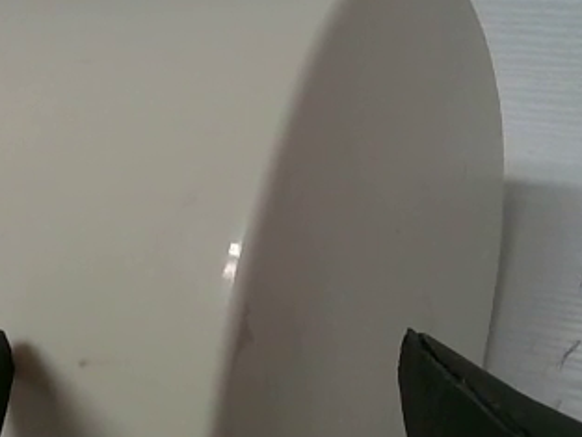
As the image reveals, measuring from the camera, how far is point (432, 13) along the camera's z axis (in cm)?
19.8

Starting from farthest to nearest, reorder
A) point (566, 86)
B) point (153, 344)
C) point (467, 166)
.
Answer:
point (566, 86)
point (467, 166)
point (153, 344)

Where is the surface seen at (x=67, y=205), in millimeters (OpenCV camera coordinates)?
(-46, -3, 147)

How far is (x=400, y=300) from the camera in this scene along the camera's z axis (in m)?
0.194

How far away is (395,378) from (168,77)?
10.1 cm

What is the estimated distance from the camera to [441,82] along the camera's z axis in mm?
207

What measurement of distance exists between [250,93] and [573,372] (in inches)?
9.65

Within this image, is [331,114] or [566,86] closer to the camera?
[331,114]

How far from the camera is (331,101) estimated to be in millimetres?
152

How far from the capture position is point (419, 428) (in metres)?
0.138

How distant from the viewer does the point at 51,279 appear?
0.143 meters

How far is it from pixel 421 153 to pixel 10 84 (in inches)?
4.15

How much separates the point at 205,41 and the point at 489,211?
14.5 centimetres

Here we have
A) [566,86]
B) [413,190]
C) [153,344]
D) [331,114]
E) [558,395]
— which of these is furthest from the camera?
[566,86]

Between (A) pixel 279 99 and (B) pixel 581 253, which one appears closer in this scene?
(A) pixel 279 99

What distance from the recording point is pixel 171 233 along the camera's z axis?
0.135 metres

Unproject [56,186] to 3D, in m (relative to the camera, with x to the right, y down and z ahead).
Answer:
(-0.049, -0.007, 0.150)

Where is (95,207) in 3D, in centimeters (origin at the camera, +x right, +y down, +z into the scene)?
(-3.9, -0.2, 14.4)

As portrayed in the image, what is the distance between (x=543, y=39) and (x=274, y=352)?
0.293m

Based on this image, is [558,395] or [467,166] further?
[558,395]

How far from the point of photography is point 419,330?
210mm

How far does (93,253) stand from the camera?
5.53 inches

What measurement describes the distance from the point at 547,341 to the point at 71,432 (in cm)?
25.6
